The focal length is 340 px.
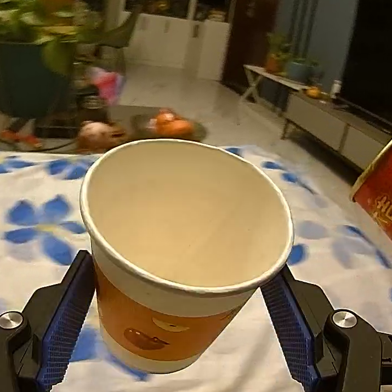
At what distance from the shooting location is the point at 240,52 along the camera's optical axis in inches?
154.05

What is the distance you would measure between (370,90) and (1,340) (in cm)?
231.0

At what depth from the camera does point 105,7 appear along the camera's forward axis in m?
4.16

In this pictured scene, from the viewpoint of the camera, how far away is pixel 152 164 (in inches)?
4.77

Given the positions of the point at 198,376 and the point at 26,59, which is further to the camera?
the point at 26,59

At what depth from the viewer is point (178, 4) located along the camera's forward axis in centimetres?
435.1

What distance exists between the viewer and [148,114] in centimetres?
102.9

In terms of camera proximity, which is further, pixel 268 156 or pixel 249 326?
pixel 268 156

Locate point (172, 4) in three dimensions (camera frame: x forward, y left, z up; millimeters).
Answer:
(4337, 314, 2816)

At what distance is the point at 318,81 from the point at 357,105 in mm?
658

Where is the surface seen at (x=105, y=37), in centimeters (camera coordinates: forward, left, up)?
(324.4, 97.4, 172.1)

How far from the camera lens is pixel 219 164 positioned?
0.12 m

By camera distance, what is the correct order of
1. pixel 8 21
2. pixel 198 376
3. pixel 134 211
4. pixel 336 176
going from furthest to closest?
pixel 336 176 > pixel 8 21 > pixel 198 376 > pixel 134 211

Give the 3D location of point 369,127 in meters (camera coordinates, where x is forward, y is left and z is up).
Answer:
(1.848, -1.082, 0.408)

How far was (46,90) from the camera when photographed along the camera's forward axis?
1.863 feet

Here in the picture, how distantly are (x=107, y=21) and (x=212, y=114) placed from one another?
2707 millimetres

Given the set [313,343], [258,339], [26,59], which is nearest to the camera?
[313,343]

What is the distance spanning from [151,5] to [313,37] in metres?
2.75

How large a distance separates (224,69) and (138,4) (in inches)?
63.03

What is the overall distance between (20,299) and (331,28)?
2.89m

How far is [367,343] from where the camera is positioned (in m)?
0.07

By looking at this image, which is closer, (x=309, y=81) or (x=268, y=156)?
(x=268, y=156)

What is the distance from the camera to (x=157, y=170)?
123 millimetres
